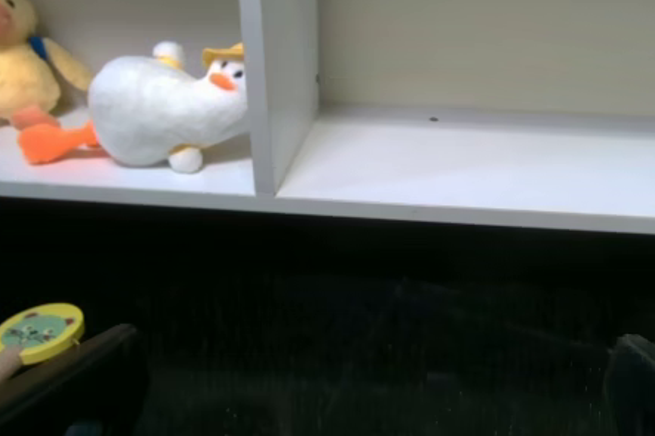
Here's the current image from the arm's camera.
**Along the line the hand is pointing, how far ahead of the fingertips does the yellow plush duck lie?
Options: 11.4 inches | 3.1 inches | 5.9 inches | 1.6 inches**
11.4 inches

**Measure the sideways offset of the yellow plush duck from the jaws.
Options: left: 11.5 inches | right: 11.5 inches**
left: 11.5 inches

